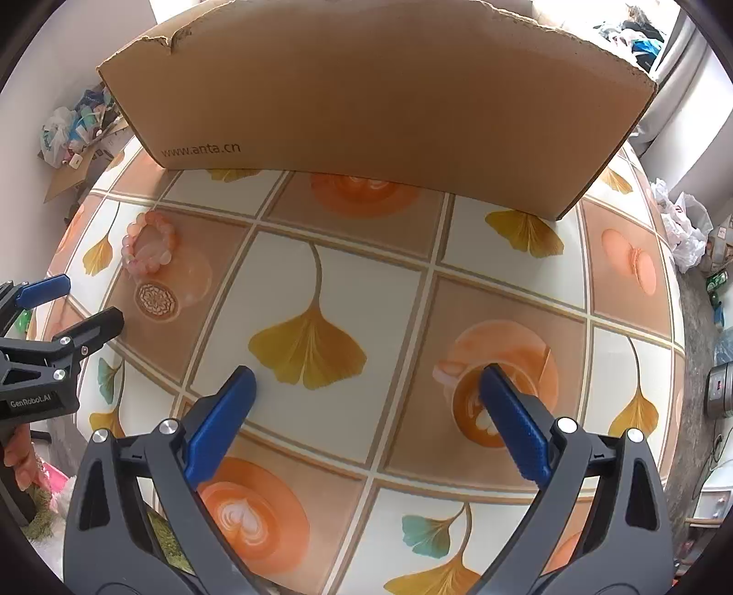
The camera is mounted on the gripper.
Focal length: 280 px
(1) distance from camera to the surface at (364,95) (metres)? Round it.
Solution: It's roughly 0.10 m from the lens.
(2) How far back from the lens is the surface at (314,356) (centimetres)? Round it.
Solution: The surface at (314,356) sits about 11 cm away.
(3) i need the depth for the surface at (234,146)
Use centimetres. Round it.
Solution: Approximately 14 cm.
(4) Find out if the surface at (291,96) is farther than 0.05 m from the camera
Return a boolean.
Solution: true
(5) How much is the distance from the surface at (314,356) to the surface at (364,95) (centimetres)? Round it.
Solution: roughly 11 cm
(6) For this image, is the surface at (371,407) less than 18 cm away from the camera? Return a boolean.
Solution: true
